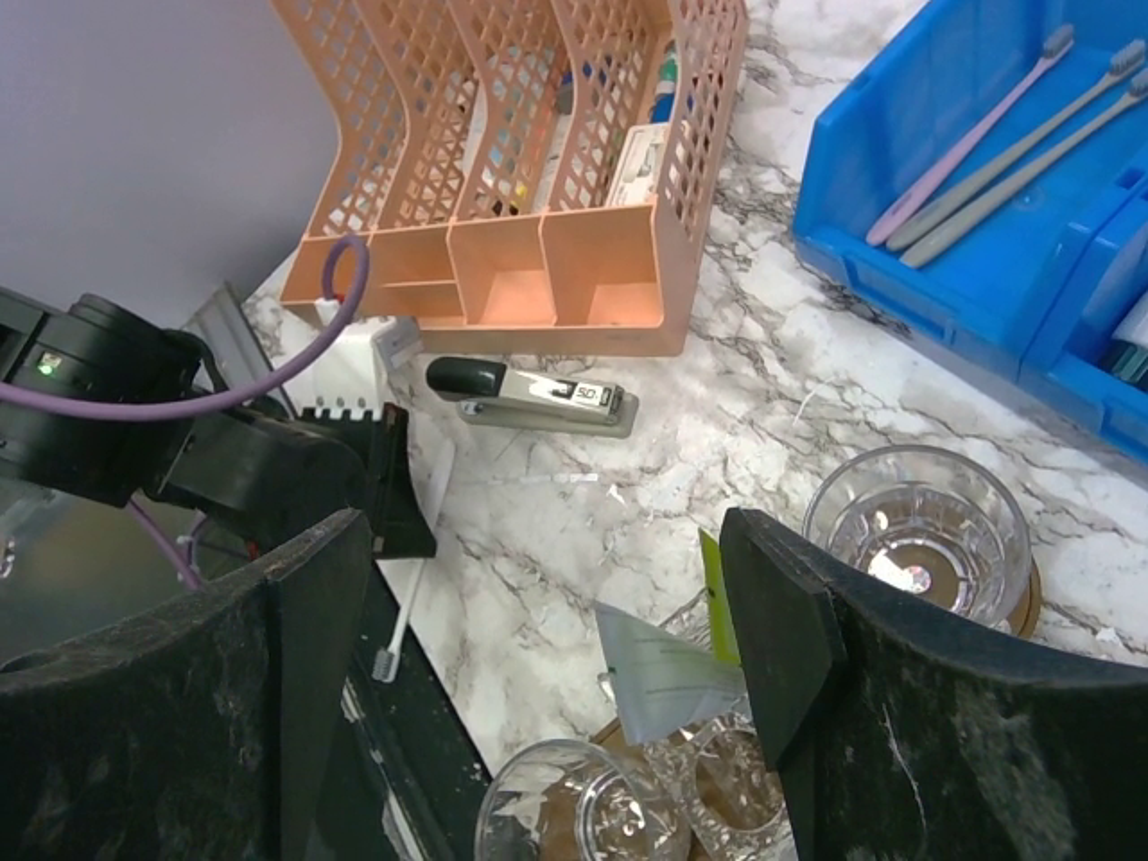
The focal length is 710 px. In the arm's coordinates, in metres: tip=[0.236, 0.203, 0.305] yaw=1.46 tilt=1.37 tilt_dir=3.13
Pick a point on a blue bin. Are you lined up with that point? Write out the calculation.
Blue bin: pixel (915, 112)
Spot straight below the gripper: (785, 680)
Offset right in the picture: about 0.133 m
Offset up in the picture: about 0.303 m
Picture right, in the arm's axes = (cos(yaw), sin(yaw)) = (cos(1.46), sin(1.46)) = (0.111, 0.994)
Picture up, in the arm's axes = (-sin(yaw), cos(yaw)) = (-0.994, 0.111)
Move = offset right * picture right + offset up * picture up = 0.133 * (0.111, 0.994) + 0.303 * (-0.994, 0.111) = (-0.286, 0.166) m
New position = tip + move = (0.236, 0.203) + (-0.286, 0.166) = (-0.050, 0.369) m
Distance to move = sqrt((-0.286)^2 + 0.166^2) = 0.331 m
Lined up (within 0.02 m)? 0.331 >= 0.02, so no
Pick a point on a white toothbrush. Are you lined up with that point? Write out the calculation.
White toothbrush: pixel (998, 196)
Spot straight below the gripper: (785, 680)
Offset right in the picture: about 0.171 m
Offset up in the picture: about 0.266 m
Picture right, in the arm's axes = (cos(yaw), sin(yaw)) = (cos(1.46), sin(1.46)) = (0.111, 0.994)
Picture up, in the arm's axes = (-sin(yaw), cos(yaw)) = (-0.994, 0.111)
Move = offset right * picture right + offset up * picture up = 0.171 * (0.111, 0.994) + 0.266 * (-0.994, 0.111) = (-0.245, 0.200) m
New position = tip + move = (0.236, 0.203) + (-0.245, 0.200) = (-0.009, 0.403) m
Distance to move = sqrt((-0.245)^2 + 0.200^2) = 0.316 m
Lined up (within 0.02 m)? 0.316 >= 0.02, so no
